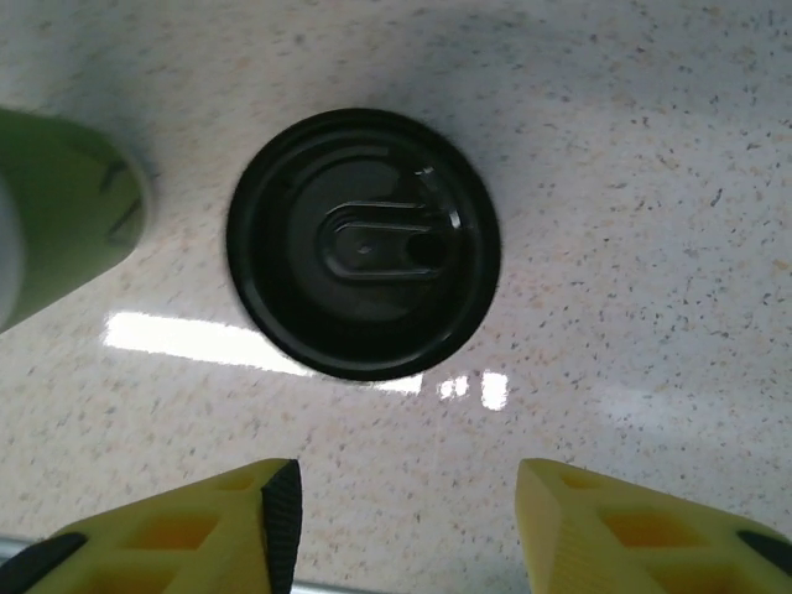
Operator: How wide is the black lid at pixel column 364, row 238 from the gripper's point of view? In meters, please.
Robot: 0.093 m
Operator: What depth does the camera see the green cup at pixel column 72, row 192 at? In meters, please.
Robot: 0.160 m
